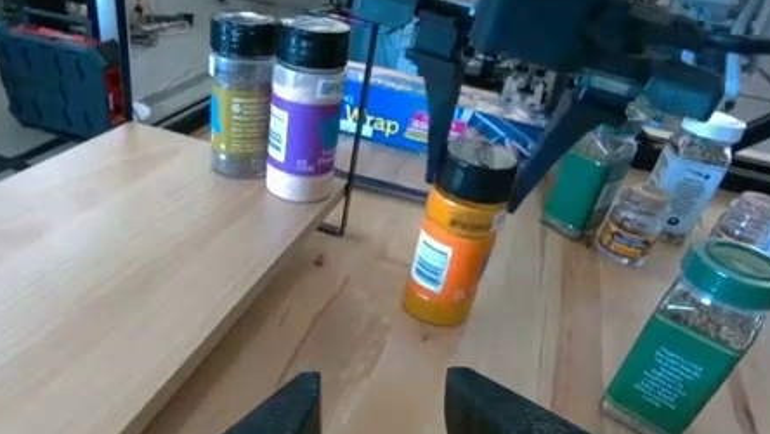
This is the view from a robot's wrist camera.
What's the orange-labelled jar at (467, 198)'s width in centimeters?
Answer:
4.2 cm
What distance is there between the orange-labelled jar at (467, 198) and the dark-lidded jar at (732, 283) in centimeters?
Answer:
12.9 cm
Actual length of the orange-labelled jar at (467, 198), please. [centimeters]
Answer:
11.5 cm
